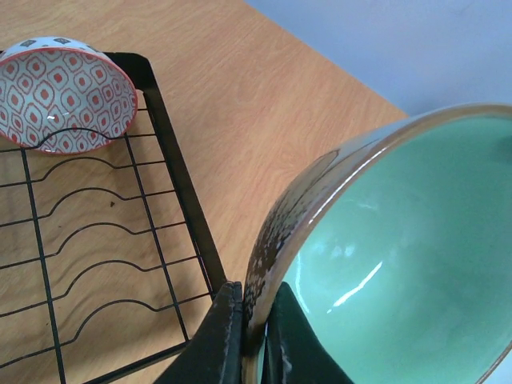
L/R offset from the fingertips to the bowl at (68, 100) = left 7.5 inches
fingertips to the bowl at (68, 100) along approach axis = 9.7 inches
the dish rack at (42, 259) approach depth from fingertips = 5.5 inches
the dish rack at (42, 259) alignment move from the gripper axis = left 7.3 inches and down 3.9 inches
